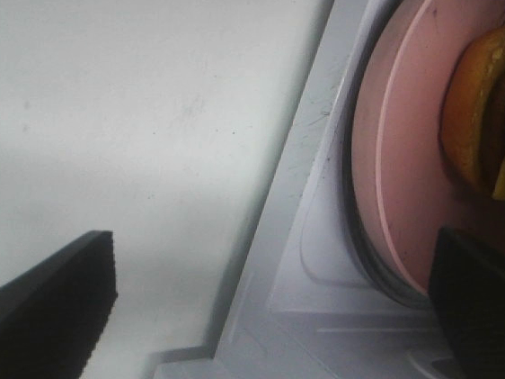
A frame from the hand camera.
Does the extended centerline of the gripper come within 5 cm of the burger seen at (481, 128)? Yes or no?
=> no
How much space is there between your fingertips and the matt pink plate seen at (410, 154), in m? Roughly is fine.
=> 0.17 m
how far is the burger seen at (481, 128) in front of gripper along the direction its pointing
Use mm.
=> 127 mm
